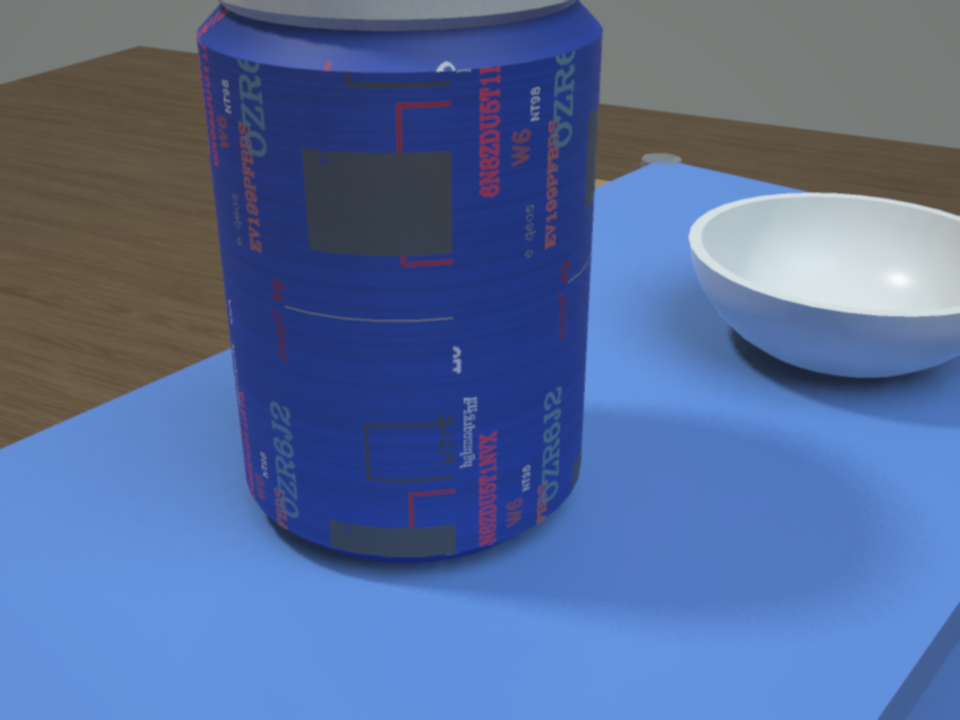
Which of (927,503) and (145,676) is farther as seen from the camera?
(927,503)

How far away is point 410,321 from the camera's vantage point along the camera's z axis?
0.600ft

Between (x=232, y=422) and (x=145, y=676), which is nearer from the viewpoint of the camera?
(x=145, y=676)

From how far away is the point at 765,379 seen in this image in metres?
0.28

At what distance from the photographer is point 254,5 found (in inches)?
6.69

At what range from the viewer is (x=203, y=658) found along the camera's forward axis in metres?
0.19

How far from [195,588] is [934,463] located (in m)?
0.16

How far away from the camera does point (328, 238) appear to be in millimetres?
178

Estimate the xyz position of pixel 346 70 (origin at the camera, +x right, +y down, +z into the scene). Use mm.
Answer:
(-19, -42, 165)

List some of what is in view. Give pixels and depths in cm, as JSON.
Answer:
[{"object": "bowl", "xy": [835, 270], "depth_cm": 31.5}]

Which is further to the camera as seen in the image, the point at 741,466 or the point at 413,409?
the point at 741,466

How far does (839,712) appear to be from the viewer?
0.587 feet

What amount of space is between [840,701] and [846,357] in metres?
0.10

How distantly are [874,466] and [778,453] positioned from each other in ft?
0.07

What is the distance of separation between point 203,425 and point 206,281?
3.15 m

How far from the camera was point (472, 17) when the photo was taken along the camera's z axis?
16.6 centimetres

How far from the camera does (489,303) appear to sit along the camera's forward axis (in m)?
0.18

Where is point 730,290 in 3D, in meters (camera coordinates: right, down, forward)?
(0.059, -0.016, 0.265)
